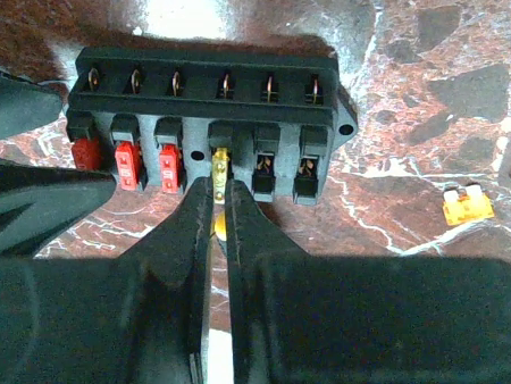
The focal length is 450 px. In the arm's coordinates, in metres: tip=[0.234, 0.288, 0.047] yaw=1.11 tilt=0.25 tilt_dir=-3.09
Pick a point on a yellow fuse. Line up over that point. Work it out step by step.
Yellow fuse: at (469, 206)
Going straight down, the gripper lands at: (211, 165)
Offset right in the picture ≈ 0.106 m
Offset up in the picture ≈ -0.037 m
Picture right, in the arm's axes = (cos(yaw), sin(yaw)) = (cos(1.11), sin(1.11)) = (0.445, 0.896)
Picture up, in the arm's axes = (-sin(yaw), cos(yaw)) = (-0.896, 0.445)
Move = offset right * picture right + offset up * picture up = 0.106 * (0.445, 0.896) + (-0.037) * (-0.896, 0.445) = (0.080, 0.079) m
New position = tip + move = (0.234, 0.288) + (0.080, 0.079) = (0.314, 0.367) m
Distance to move = sqrt(0.080^2 + 0.079^2) = 0.112 m
Already lined up (within 0.02 m)? 0.112 >= 0.02, so no
